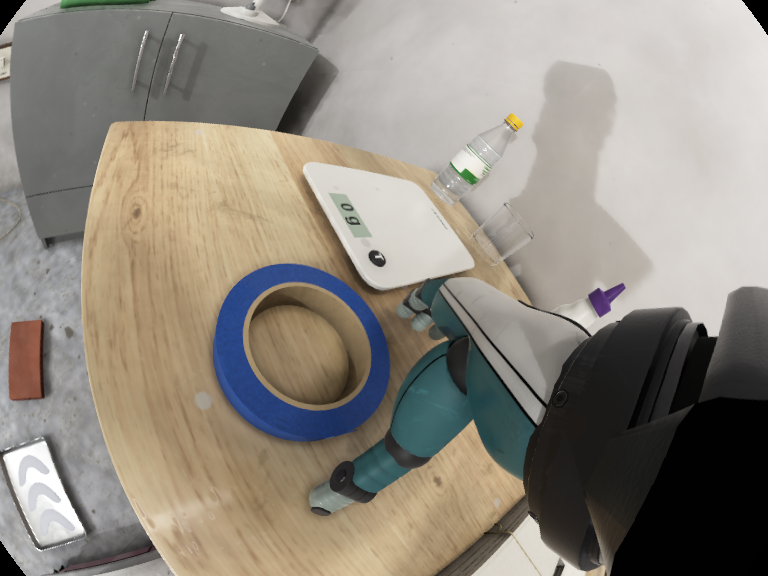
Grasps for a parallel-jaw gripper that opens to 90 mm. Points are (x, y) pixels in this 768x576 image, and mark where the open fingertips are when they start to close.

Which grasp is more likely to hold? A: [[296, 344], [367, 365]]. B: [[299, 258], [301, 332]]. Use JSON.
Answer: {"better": "B", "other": "too_narrow"}

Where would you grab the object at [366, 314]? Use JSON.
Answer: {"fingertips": [[232, 278], [274, 325]]}

